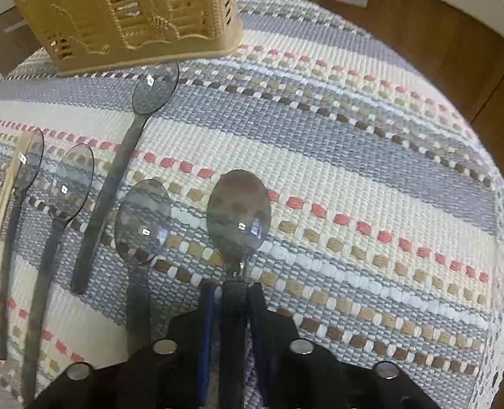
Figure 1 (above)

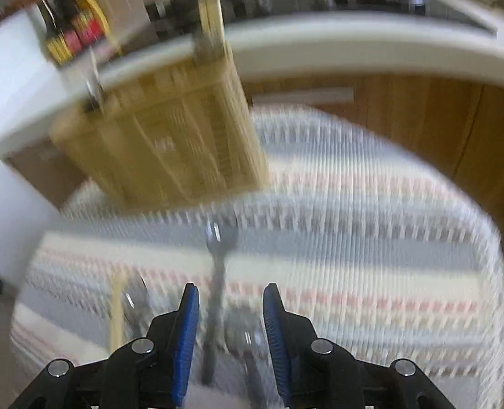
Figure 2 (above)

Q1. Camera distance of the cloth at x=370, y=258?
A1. 23 centimetres

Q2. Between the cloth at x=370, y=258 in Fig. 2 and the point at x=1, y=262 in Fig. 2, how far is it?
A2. 77 centimetres

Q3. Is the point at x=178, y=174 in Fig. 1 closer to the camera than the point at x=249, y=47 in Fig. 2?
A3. Yep

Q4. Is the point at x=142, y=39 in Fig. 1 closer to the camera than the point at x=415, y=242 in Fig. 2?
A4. Yep

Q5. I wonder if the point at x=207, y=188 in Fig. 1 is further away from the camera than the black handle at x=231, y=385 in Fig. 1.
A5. Yep

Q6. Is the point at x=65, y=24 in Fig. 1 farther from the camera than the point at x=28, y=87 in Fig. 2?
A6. Nope

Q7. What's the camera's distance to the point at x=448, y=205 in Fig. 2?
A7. 23 centimetres

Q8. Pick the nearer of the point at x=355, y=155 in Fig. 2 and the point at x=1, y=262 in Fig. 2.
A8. The point at x=355, y=155 in Fig. 2

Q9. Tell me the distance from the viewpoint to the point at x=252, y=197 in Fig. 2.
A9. 30 centimetres

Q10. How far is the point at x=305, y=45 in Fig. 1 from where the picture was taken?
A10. 21 centimetres

